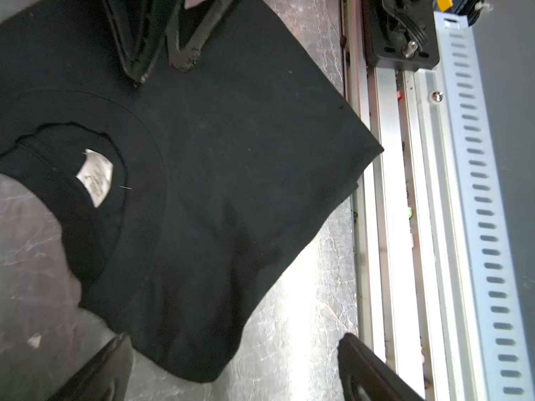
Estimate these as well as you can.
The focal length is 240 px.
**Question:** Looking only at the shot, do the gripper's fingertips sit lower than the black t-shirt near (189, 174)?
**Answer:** Yes.

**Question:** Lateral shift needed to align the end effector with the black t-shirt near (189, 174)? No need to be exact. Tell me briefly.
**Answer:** Taken left-right from the claw, the black t-shirt near (189, 174) is located 4 cm left.

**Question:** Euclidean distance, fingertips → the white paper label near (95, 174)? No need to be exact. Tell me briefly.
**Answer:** Right now, the white paper label near (95, 174) is 16 cm from the gripper tips.

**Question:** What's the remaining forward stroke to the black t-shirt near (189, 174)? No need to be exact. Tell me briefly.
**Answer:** The axial distance from the jaws to the black t-shirt near (189, 174) is 12 cm.

